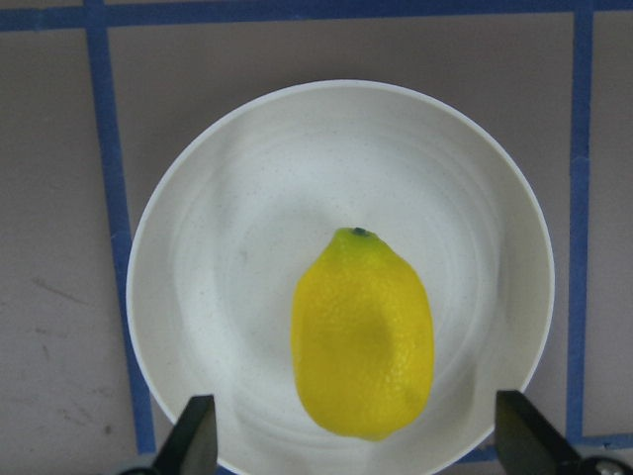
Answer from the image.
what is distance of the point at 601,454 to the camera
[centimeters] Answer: 26.1 cm
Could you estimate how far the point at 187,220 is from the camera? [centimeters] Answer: 21.9 cm
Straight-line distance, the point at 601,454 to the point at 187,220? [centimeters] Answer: 26.4 cm
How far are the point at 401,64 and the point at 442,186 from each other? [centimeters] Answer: 6.2 cm
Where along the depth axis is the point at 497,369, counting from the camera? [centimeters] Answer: 23.2 cm
